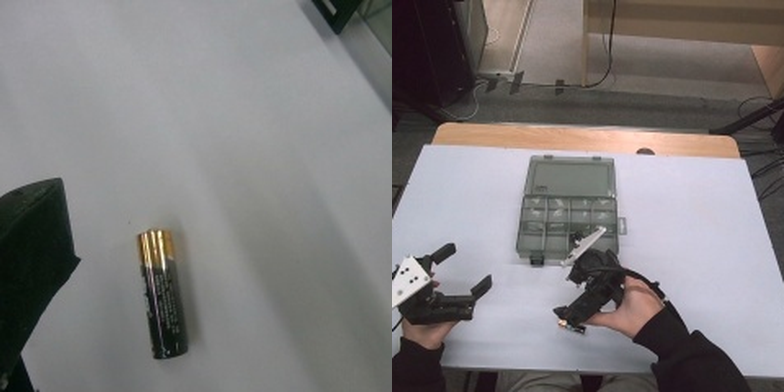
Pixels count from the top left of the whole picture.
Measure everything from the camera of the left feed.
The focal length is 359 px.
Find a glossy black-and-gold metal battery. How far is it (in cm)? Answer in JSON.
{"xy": [162, 293], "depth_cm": 13.8}
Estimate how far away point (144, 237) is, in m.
0.14
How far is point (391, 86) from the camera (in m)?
0.15
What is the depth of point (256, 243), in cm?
14.8
